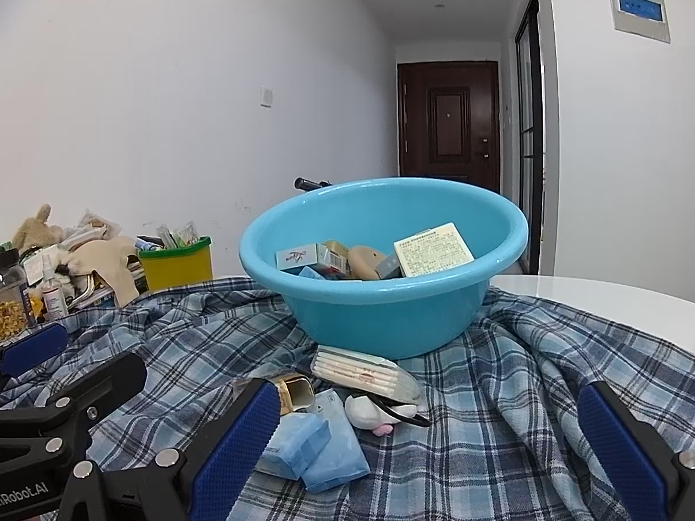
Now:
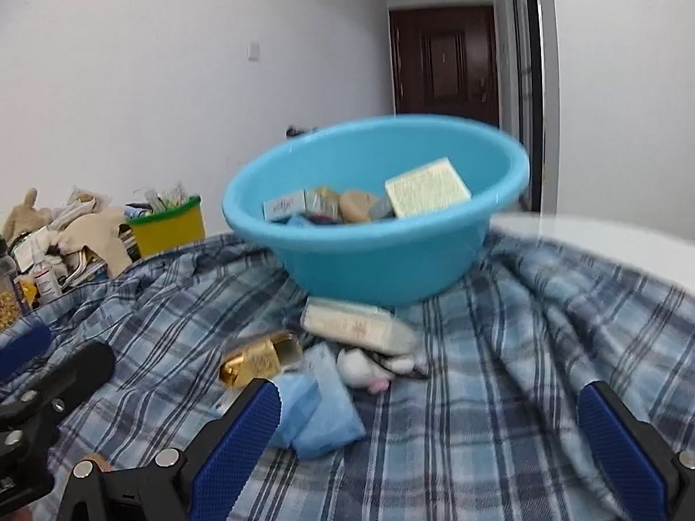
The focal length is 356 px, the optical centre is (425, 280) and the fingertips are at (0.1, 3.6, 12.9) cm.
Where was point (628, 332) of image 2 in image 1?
[618, 384]
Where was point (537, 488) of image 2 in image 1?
out of view
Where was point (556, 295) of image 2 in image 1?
[550, 350]
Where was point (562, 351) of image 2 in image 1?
[554, 400]
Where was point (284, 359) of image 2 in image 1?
[296, 399]
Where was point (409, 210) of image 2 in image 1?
[416, 269]
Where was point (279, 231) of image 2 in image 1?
[292, 280]
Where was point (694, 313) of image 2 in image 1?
[681, 364]
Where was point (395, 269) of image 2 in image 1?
[400, 323]
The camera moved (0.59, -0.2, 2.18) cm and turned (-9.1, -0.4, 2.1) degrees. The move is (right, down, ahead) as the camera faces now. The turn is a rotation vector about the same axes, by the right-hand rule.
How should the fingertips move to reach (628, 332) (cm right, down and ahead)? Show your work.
In image 1: (618, 384)
Lens distortion: too large to triangulate
Estimated depth ≈ 25.3 cm
Right of the camera ≈ 16.5 cm
Down from the camera ≈ 4.3 cm
From the fingertips = (right, down, depth) - fingertips = (16.5, 4.3, 25.3) - (0.1, 3.6, 12.9) = (16.4, 0.7, 12.4) cm
Between the fingers? no
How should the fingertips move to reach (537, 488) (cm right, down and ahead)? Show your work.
In image 1: out of view, so can't triangulate
Estimated depth ≈ 16.1 cm
Right of the camera ≈ 6.0 cm
Down from the camera ≈ 11.2 cm
From the fingertips = (right, down, depth) - fingertips = (6.0, 11.2, 16.1) - (0.1, 3.6, 12.9) = (5.9, 7.6, 3.2) cm
Between the fingers? no
